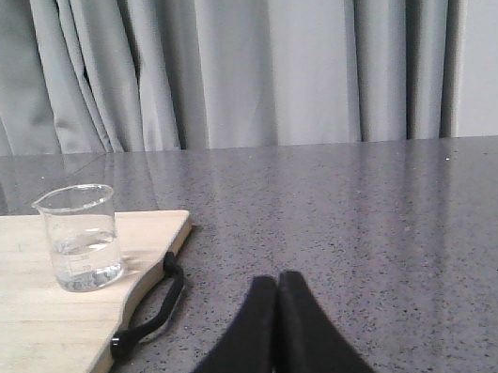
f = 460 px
Relative to the camera, the black strap handle seen at [172, 297] sits at a depth of 31 centimetres.
The side of the gripper that the black strap handle seen at [172, 297] is on is the left.
